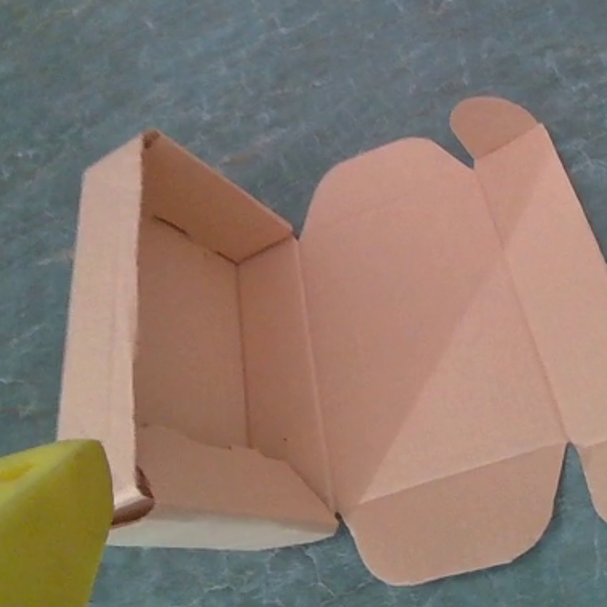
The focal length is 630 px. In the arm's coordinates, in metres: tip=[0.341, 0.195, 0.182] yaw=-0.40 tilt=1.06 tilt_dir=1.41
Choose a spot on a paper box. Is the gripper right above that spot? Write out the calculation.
Paper box: pixel (352, 346)
Going straight down, the gripper lands at: (573, 552)
Gap right in the picture ≈ -0.088 m
Gap up in the picture ≈ 0.090 m
Picture right, in the arm's axes = (cos(yaw), sin(yaw)) = (cos(-0.40), sin(-0.40)) = (0.921, -0.389)
Picture up, in the arm's axes = (-sin(yaw), cos(yaw)) = (0.389, 0.921)
Move = gap right × picture right + gap up × picture up = -0.088 × (0.921, -0.389) + 0.090 × (0.389, 0.921) = (-0.046, 0.117) m
Goal = tip + move = (0.341, 0.195) + (-0.046, 0.117) = (0.295, 0.312) m
Distance to move = √((-0.046)² + 0.117²) = 0.126 m
Lined up (within 0.02 m)? 0.126 ≥ 0.02, so no
